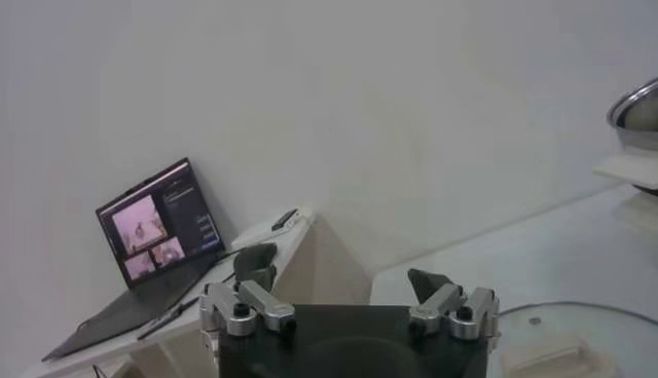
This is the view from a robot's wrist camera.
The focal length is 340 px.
sensor-to-laptop at (154,248) distance: 0.891 m
the point at (624,344) camera range: 0.382 m
the point at (416,173) z distance from camera: 0.721 m
nearer item, the point at (254,164) vs the point at (122,257): The point at (254,164)
distance the laptop at (154,248) to the point at (31,345): 0.777 m
the point at (304,62) distance from viewpoint: 0.703 m
